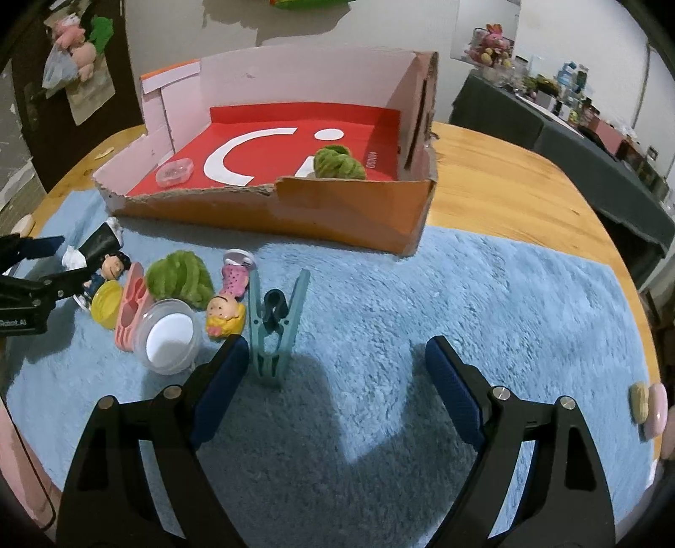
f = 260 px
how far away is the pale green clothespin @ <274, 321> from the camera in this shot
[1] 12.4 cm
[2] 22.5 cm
[1]
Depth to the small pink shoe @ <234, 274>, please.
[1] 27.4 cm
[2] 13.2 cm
[2]
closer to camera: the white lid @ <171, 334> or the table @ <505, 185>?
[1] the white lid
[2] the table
[1]
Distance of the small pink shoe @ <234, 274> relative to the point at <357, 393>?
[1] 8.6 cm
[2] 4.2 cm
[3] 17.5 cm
[1]
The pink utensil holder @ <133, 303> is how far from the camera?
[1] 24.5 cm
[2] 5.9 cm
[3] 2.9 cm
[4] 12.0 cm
[4]
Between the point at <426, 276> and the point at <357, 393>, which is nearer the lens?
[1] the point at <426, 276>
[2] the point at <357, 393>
[2]
